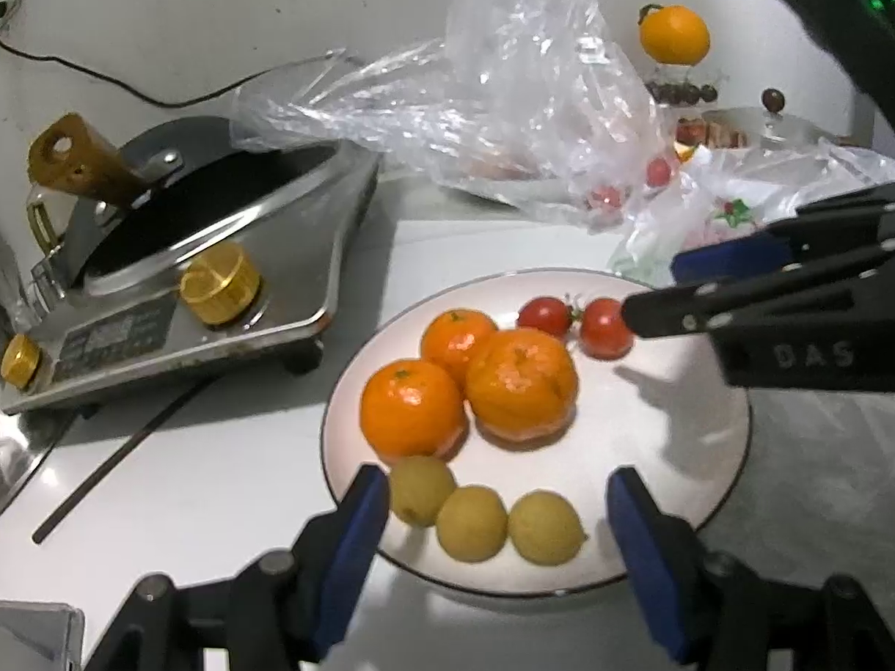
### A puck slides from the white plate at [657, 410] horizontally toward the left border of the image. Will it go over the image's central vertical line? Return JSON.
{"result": "yes"}

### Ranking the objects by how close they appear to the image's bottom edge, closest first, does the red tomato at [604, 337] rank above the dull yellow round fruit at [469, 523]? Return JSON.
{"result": "no"}

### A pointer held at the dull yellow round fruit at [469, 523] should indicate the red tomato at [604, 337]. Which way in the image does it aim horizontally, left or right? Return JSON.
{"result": "right"}

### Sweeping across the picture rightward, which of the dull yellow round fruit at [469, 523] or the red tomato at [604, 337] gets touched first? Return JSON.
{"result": "the dull yellow round fruit"}

